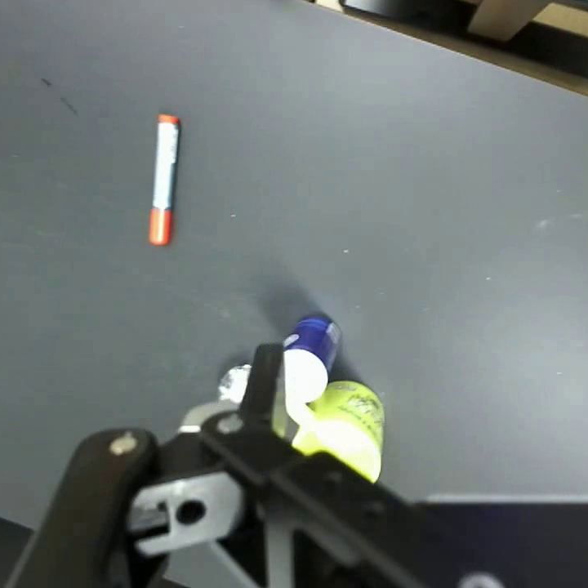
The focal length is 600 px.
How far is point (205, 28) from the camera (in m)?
0.567
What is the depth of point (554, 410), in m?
0.632
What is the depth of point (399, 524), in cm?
8.2
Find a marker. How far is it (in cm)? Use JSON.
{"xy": [166, 121], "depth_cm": 58.4}
